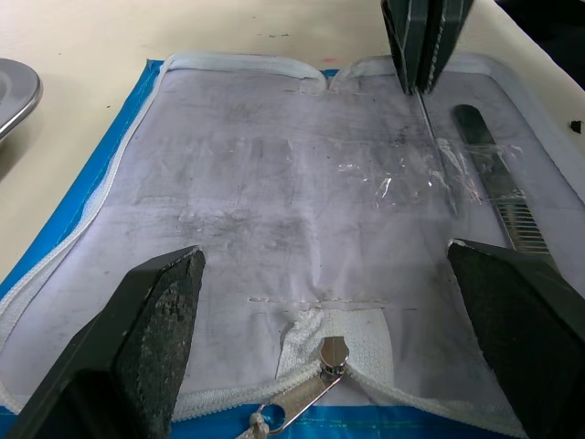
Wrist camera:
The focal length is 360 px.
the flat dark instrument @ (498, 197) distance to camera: 0.12 m.
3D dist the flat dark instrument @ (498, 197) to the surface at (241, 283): 0.09 m.
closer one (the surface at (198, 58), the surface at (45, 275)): The surface at (45, 275).
